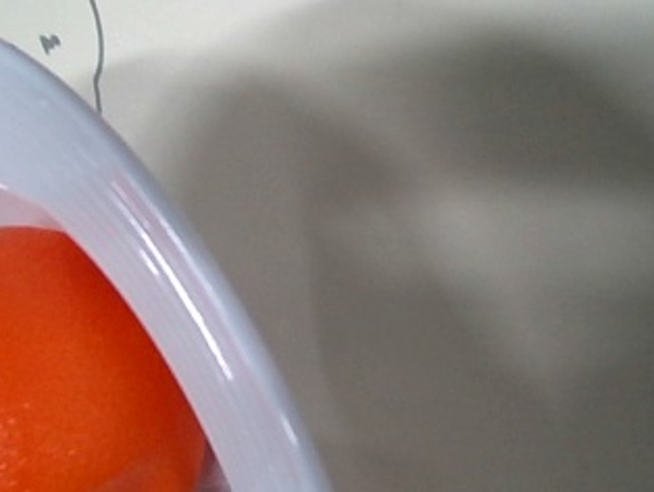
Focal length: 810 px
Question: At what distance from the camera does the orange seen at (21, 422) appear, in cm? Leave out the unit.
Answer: 14.1

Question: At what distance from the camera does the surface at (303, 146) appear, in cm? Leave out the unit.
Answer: 20.7

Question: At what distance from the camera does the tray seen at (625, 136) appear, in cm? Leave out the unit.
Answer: 15.0

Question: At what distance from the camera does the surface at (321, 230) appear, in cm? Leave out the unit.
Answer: 20.9

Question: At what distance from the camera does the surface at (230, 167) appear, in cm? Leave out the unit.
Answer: 22.7

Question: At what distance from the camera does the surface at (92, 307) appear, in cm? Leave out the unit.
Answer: 15.1

